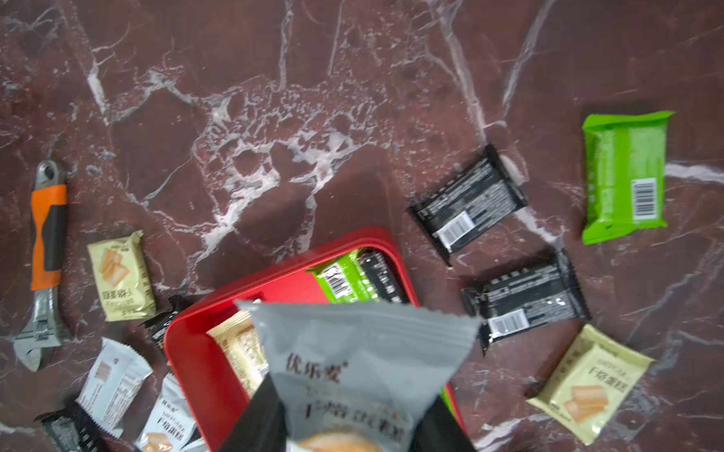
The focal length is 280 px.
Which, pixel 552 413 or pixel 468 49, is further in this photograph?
pixel 552 413

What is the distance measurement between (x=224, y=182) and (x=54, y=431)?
0.972 ft

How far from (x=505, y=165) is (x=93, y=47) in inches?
14.50

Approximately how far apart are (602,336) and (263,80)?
1.072 feet

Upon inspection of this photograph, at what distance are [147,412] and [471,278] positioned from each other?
346mm

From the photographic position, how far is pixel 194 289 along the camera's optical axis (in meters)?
0.25

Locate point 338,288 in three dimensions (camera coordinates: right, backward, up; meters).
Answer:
(-0.020, -0.227, -0.048)

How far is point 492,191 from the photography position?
21.5 centimetres

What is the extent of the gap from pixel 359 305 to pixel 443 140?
0.19 meters

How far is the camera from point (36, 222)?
238 mm

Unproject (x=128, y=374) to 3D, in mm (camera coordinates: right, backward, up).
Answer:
(-225, -253, -133)

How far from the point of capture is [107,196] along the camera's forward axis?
246 mm

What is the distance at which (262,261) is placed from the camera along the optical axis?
0.807 ft

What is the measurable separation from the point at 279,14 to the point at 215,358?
277 mm

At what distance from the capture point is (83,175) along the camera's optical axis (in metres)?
0.24

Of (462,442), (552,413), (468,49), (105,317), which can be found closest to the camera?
(462,442)

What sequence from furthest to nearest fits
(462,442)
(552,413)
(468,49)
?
(552,413), (468,49), (462,442)

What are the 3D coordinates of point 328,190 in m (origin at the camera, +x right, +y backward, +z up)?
(-0.029, -0.234, 0.029)

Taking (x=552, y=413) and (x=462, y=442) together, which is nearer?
(x=462, y=442)

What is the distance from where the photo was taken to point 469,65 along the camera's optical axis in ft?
0.71

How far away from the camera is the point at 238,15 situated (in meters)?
0.22

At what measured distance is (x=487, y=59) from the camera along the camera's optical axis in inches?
8.46

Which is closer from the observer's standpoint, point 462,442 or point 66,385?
point 462,442
